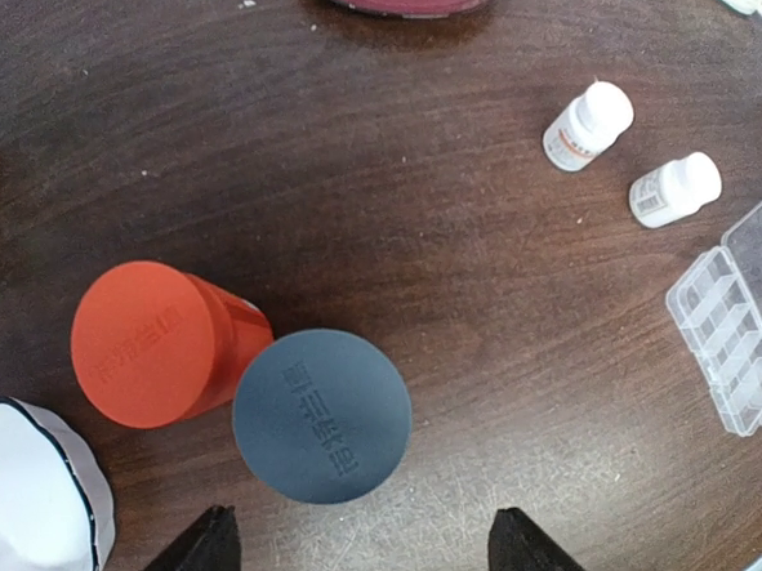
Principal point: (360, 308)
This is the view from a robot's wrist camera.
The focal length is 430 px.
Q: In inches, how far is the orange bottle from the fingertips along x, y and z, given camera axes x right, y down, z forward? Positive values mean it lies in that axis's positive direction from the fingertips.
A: (-2.3, -1.7, 1.0)
